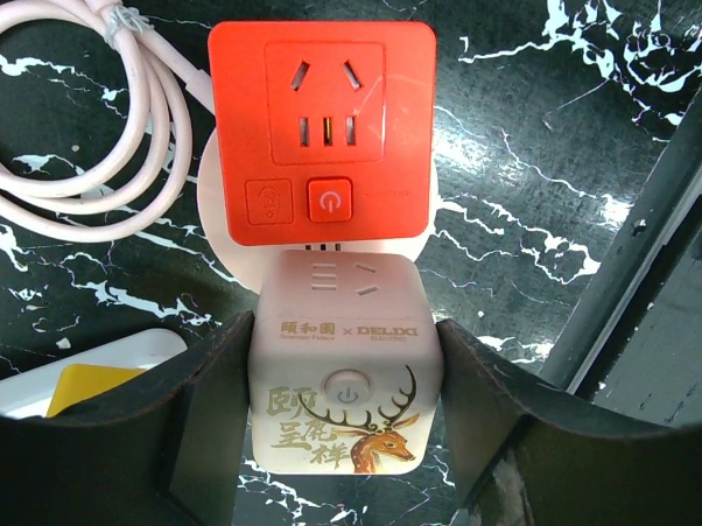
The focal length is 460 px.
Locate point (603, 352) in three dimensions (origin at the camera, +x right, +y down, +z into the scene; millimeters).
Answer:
(158, 56, 280)

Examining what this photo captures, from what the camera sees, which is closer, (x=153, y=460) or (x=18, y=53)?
(x=153, y=460)

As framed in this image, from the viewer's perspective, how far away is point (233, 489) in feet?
0.35

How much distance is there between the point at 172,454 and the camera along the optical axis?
68 millimetres

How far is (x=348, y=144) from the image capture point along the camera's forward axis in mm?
125

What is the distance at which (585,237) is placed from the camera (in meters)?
0.24

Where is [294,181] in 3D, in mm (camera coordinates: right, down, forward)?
(-16, -23, 127)

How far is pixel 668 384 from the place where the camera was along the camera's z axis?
28.3 centimetres

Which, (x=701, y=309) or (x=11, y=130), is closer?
(x=11, y=130)

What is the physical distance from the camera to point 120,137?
0.652 ft

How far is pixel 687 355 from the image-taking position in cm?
27.6

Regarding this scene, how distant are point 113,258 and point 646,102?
0.889 ft

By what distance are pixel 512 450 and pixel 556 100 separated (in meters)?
0.19

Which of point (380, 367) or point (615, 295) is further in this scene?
point (615, 295)

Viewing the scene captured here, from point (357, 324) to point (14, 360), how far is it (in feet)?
0.66

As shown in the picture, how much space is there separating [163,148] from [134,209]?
0.03m

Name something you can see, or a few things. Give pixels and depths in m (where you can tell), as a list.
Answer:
- pink cube adapter (341,380): 0.123 m
- coiled pink cable (88,130)
- red socket cube (321,130): 0.123 m

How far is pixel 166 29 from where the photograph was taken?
0.19 meters
